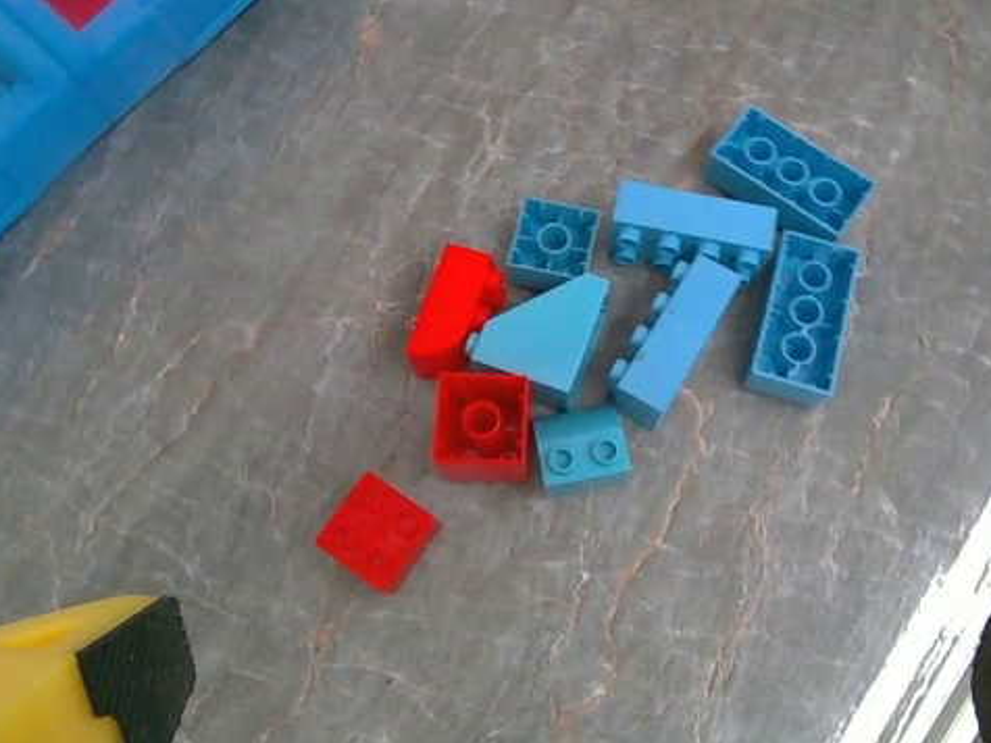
Measure the width of the red lego located at [469, 290] from the image. Measure in millimetres. A rough figure will do. roughly 24 mm
Next: overall length of the red lego located at [469, 290]. Measure in millimetres. A rough figure will do. roughly 52 mm
Say the depth of the red lego located at [469, 290]. Measure in millimetres. A rough figure will do. roughly 312 mm
